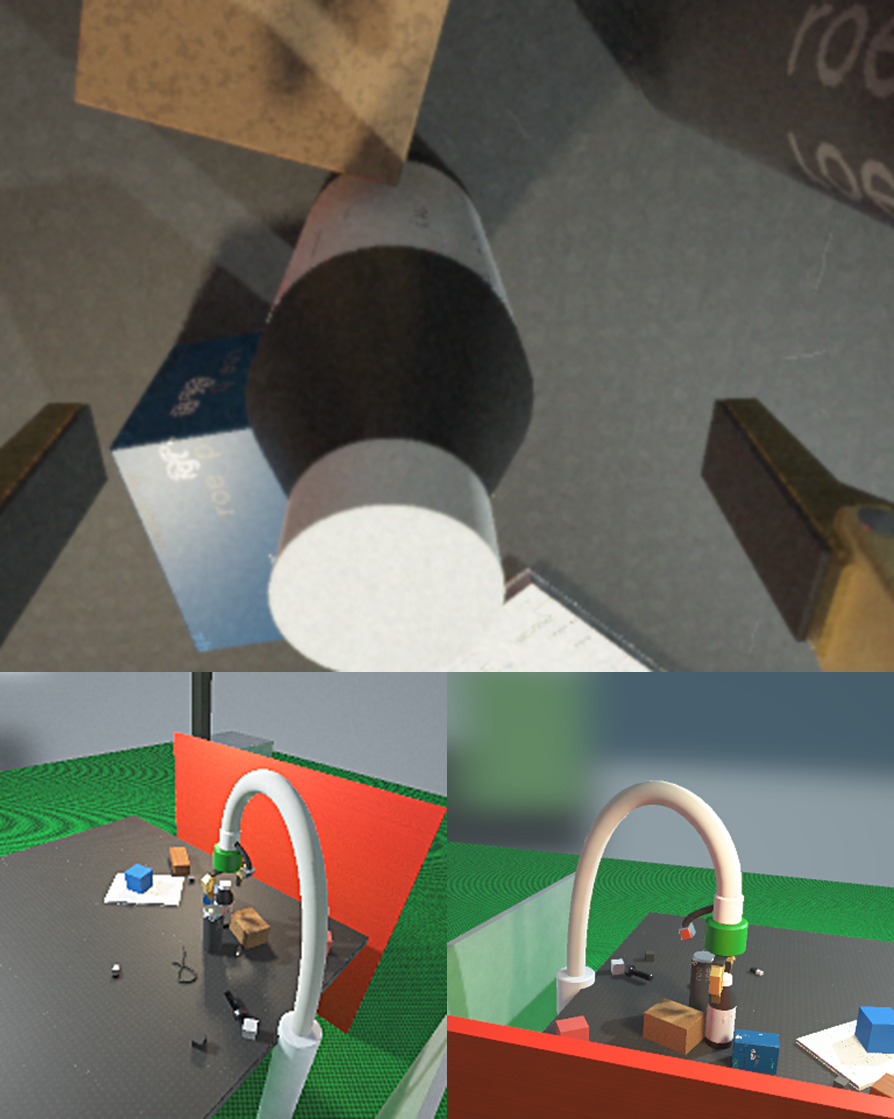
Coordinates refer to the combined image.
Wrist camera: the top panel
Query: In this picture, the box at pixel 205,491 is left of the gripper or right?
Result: Left
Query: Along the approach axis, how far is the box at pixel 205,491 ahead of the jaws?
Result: 5.6 cm
